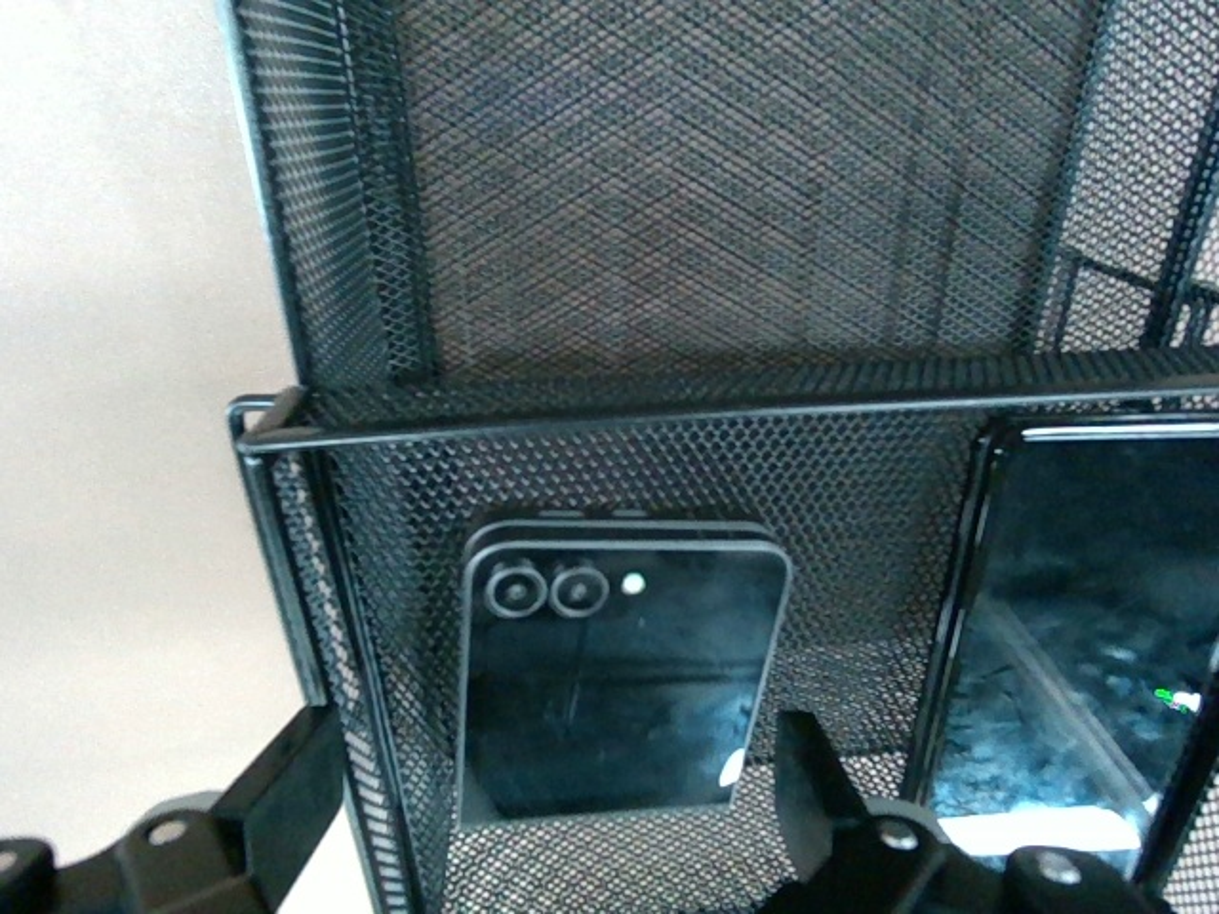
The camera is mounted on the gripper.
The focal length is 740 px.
Query: Could a parallel gripper set to 7 inches close around the small squarish black phone at (x=621, y=669)? True or false?
Result: True
Query: Along the viewing direction, how far away is the small squarish black phone at (x=621, y=669)? Report lengths in inches.
Result: 6.7 inches
Query: distance the small squarish black phone at (x=621, y=669) and the long slim black phone at (x=1088, y=629)
Report lengths in inches.
Result: 4.8 inches
